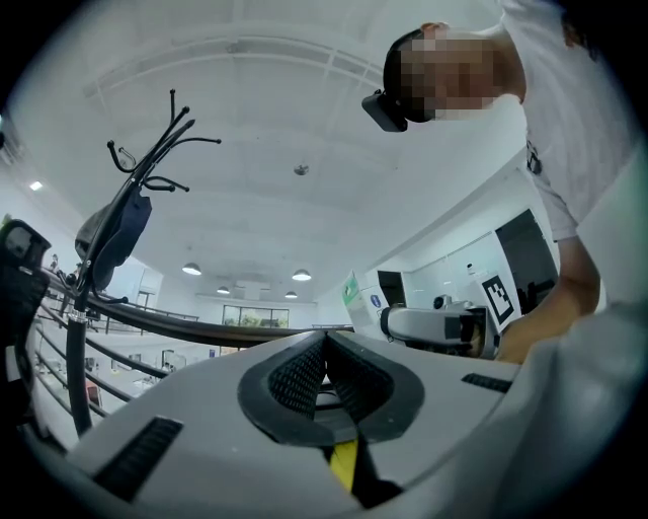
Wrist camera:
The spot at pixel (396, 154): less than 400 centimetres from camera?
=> Yep
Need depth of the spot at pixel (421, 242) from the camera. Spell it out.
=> Three hundred ninety-one centimetres
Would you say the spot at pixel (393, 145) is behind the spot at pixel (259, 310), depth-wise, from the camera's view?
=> Nope
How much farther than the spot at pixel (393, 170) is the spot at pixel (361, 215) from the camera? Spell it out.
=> One hundred eight centimetres
